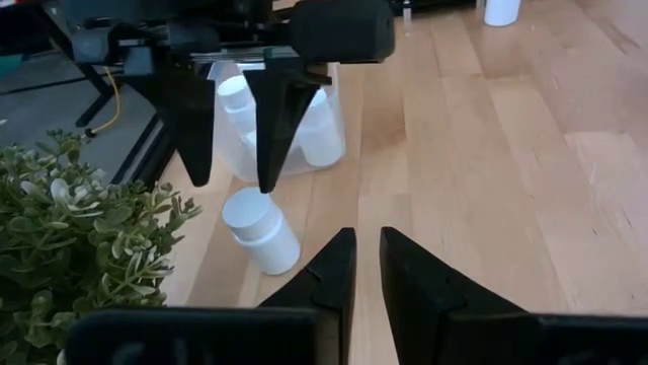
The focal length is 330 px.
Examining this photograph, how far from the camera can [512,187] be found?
0.274 metres

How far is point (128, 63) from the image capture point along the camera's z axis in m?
0.187

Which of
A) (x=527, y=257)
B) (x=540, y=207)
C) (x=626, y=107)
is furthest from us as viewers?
(x=626, y=107)

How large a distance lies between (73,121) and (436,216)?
291.9cm

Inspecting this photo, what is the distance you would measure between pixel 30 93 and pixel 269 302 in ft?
13.182

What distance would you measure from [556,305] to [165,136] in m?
0.440

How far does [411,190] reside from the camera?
0.295 meters

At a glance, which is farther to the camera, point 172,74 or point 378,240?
point 378,240

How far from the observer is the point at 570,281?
0.216 m

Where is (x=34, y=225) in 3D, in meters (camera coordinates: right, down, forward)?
(-0.097, 0.013, 0.107)

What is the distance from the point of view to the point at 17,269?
10.3 centimetres

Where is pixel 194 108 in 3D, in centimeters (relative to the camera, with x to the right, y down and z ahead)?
(-8.7, -5.1, 21.6)

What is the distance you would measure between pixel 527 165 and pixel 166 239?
0.286 meters

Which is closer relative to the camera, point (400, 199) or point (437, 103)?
point (400, 199)

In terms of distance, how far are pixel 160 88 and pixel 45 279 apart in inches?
4.81

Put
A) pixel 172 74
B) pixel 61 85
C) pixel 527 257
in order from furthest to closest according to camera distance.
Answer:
pixel 61 85 > pixel 527 257 > pixel 172 74

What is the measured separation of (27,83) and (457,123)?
4.173 meters

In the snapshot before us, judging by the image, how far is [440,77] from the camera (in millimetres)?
394

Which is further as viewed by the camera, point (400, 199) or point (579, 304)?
point (400, 199)

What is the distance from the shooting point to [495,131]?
1.045ft

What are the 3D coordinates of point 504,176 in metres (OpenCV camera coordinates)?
(0.154, -0.008, 0.282)

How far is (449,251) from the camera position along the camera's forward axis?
0.818 ft

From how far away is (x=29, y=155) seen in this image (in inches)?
5.25
